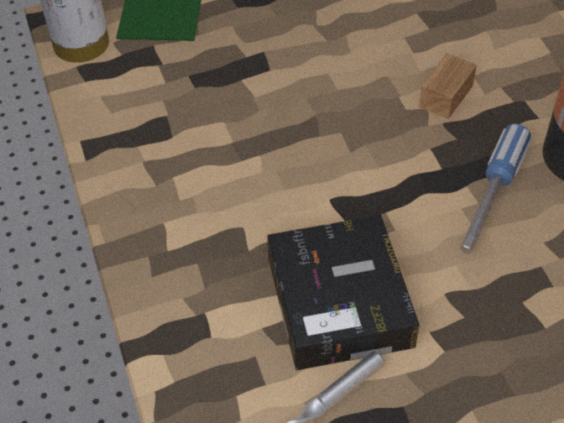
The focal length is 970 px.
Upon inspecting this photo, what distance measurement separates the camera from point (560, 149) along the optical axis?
2.139ft

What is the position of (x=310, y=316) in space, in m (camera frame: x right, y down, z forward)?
(0.017, 0.062, 0.569)

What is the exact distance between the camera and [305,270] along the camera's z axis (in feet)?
1.933

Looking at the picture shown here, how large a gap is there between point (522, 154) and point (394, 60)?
0.135 m

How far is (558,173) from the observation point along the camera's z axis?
2.184 feet

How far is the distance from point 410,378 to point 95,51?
0.359 metres

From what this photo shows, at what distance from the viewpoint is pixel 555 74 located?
0.731m

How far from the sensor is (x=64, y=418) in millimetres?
1338

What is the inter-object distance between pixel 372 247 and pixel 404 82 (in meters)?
0.179

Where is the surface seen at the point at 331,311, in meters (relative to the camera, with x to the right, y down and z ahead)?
(0.029, 0.059, 0.571)

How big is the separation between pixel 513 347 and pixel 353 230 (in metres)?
0.119

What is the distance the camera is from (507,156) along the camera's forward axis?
2.151 feet

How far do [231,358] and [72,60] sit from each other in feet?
0.969

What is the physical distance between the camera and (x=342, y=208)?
65.5 centimetres

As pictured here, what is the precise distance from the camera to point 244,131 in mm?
701

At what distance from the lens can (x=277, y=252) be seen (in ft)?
1.963

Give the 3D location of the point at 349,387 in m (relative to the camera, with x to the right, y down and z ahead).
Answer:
(0.039, 0.102, 0.561)
